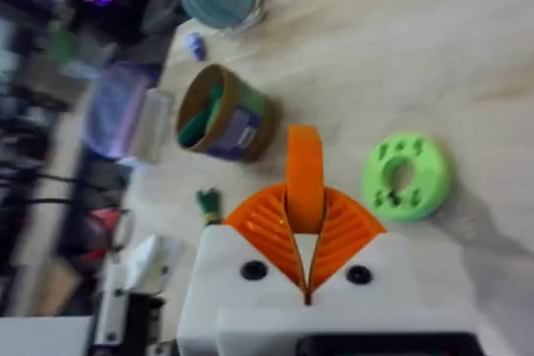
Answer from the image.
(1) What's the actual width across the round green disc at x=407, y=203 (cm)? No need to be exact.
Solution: 9
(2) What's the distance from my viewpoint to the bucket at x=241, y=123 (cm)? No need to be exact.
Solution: 51
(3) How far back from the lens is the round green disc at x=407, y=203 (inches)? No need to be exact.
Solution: 13
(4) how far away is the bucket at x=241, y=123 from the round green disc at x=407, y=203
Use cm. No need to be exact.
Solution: 27
